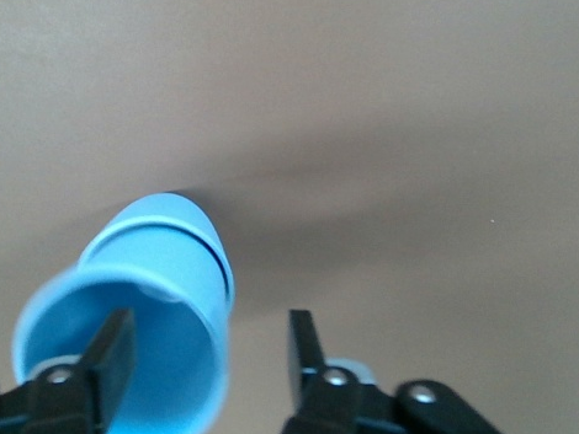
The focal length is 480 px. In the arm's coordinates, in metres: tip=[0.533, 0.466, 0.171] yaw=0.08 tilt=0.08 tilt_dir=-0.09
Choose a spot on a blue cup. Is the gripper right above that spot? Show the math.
Blue cup: at (157, 262)
Going straight down, the gripper lands at: (213, 315)
Offset right in the picture ≈ -0.021 m
Offset up in the picture ≈ 0.018 m
Picture right, in the arm's axes = (cos(yaw), sin(yaw)) = (cos(0.08), sin(0.08)) = (0.997, 0.080)
Picture up, in the arm's axes = (-sin(yaw), cos(yaw)) = (-0.080, 0.997)
Move = offset right × picture right + offset up × picture up = -0.021 × (0.997, 0.080) + 0.018 × (-0.080, 0.997) = (-0.022, 0.016) m
Goal = tip + move = (0.533, 0.466) + (-0.022, 0.016) = (0.511, 0.482) m
Distance to move = √((-0.022)² + 0.016²) = 0.027 m
Lined up (within 0.02 m)? 0.027 ≥ 0.02, so no
